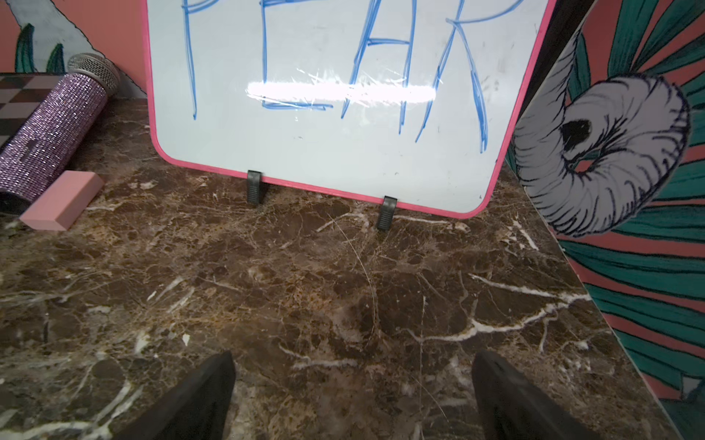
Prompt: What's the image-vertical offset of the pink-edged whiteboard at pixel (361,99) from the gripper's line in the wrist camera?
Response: It's 8.3 centimetres up.

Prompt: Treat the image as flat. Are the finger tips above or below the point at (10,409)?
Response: The finger tips appear above the point at (10,409) in the image.

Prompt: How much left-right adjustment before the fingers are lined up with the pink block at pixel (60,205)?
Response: For the pink block at pixel (60,205): 26.4 centimetres to the left.

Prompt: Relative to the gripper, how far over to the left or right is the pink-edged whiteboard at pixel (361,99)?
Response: For the pink-edged whiteboard at pixel (361,99): 0.8 centimetres to the right.

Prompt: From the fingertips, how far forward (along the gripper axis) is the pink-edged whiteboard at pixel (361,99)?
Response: 18.2 centimetres from the fingertips.

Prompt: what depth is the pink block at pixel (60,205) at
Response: 22.3 centimetres or so.

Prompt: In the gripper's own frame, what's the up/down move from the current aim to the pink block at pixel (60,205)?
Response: 0.3 centimetres up in the wrist view.

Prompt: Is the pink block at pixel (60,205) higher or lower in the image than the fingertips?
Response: The pink block at pixel (60,205) is higher in the image.

